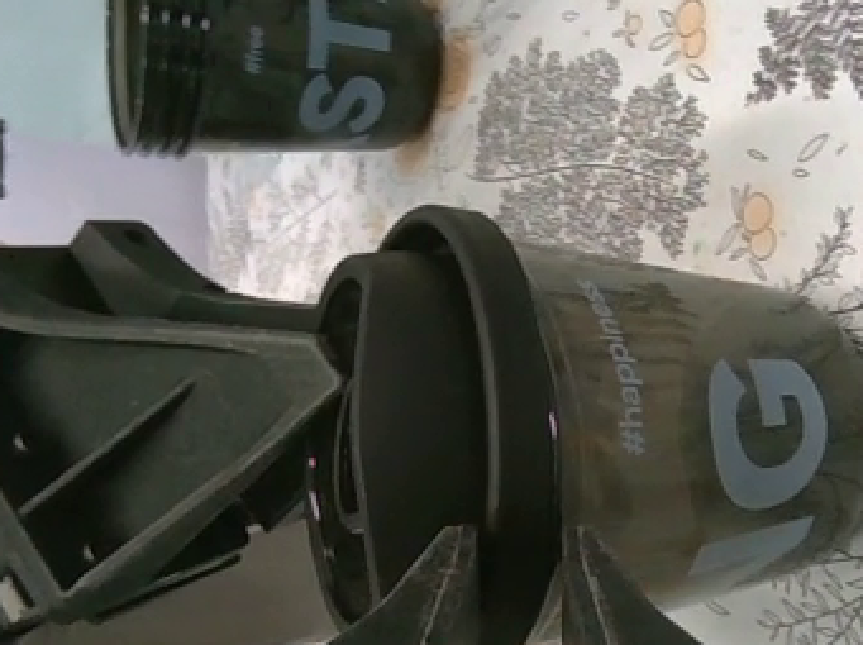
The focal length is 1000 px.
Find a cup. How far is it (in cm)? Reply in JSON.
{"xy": [221, 61], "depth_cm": 33.4}
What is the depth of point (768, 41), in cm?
23.6
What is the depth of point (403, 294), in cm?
16.6
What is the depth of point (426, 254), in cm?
18.2
